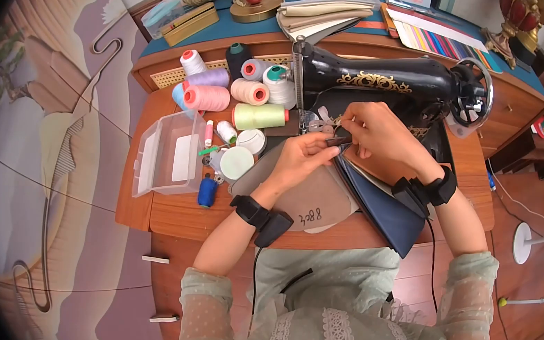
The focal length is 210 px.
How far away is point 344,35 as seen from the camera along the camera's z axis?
37.8 cm

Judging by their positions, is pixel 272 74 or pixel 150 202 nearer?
pixel 272 74

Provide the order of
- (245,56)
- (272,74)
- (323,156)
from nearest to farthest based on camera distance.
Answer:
(323,156) < (272,74) < (245,56)

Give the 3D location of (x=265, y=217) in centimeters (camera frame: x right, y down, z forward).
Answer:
(-1.2, 7.6, 33.5)

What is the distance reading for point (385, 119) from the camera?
230 millimetres

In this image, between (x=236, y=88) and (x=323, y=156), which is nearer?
(x=323, y=156)

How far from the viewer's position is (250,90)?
0.379 meters

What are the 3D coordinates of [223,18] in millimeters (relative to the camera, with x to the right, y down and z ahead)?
(-153, -429, 484)

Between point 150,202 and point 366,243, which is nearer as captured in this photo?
point 366,243

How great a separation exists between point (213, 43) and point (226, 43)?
0.040 meters

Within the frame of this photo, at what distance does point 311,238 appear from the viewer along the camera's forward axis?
1.138 ft

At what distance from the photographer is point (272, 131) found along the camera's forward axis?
0.440 m

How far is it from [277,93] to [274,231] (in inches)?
10.14

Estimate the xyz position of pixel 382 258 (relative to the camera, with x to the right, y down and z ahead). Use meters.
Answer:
(0.312, 0.257, 0.516)

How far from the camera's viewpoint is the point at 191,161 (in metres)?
0.431

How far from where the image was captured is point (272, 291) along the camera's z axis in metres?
0.519

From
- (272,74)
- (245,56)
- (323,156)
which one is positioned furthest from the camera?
(245,56)

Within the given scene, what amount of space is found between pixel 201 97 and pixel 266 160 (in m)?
0.177

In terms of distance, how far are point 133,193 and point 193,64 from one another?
1.101 ft

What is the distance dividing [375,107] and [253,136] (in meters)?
0.258

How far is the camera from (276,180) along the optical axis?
1.060 feet

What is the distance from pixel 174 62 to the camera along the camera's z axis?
500 mm

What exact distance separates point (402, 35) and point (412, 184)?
36.1cm
